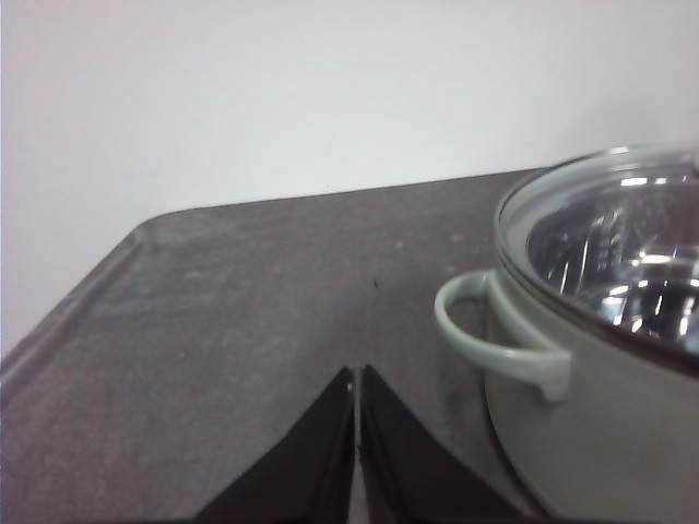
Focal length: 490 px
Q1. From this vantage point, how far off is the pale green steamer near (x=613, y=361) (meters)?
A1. Approximately 0.177 metres.

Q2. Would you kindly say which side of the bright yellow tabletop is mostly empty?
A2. The tabletop is dark, not yellow; the left side

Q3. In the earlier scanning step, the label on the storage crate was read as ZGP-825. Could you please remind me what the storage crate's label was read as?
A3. The storage crate's label was read as ZGP-825.

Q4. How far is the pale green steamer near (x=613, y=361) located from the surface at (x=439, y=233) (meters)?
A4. Roughly 0.424 metres in a straight line.

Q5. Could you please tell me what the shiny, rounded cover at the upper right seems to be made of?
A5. It seems to be made of clear glass with a metal rim.

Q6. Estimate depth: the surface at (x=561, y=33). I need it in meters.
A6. I'd estimate 0.658 metres.

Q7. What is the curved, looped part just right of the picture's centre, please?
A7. A handle

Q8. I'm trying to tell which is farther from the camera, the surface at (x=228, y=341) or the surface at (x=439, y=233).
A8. The more distant is the surface at (x=439, y=233).

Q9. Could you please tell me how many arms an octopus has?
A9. An octopus has eight arms.

